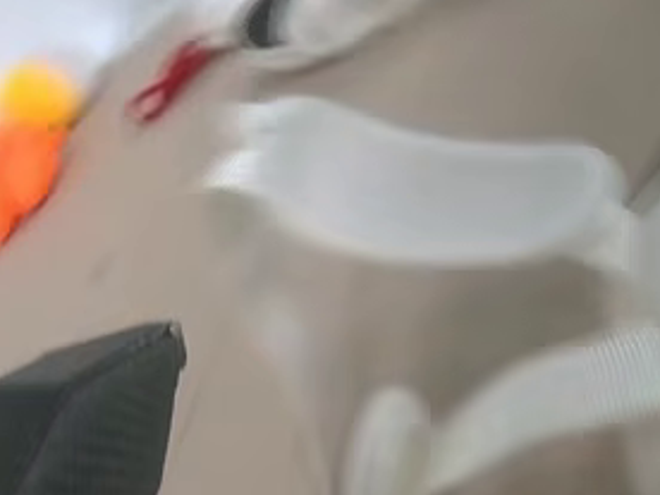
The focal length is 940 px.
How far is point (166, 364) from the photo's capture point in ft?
0.327

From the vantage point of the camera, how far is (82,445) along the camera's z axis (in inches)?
2.96

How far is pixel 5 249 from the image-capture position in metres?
0.740

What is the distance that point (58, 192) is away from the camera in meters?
0.744
